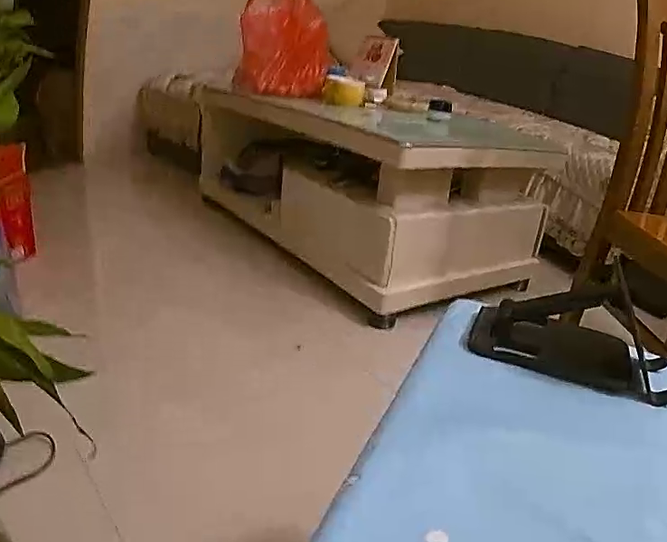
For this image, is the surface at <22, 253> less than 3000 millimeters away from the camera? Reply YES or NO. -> YES
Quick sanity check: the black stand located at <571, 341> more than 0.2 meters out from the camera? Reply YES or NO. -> YES
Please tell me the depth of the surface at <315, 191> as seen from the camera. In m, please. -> around 1.461 meters
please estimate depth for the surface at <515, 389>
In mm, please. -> around 328 millimeters
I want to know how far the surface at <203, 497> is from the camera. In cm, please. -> around 82.0 centimeters
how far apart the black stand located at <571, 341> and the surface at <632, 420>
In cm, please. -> around 7.6 centimeters
